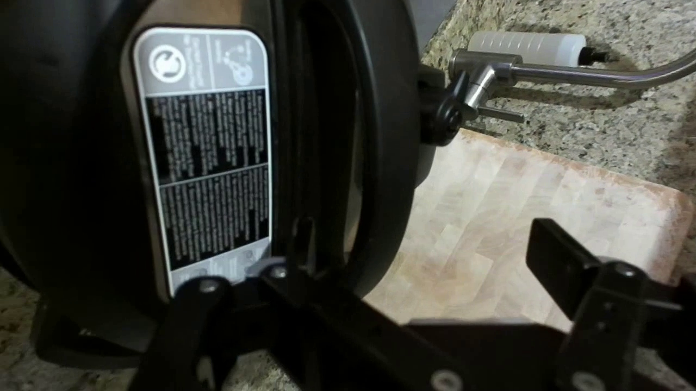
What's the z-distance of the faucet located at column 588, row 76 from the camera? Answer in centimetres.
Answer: 57
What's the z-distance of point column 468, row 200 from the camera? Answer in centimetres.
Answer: 57
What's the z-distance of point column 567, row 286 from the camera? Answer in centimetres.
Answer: 13
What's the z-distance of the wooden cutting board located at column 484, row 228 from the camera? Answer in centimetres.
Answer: 54
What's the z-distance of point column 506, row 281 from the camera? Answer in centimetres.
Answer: 50
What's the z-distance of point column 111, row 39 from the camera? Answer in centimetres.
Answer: 12
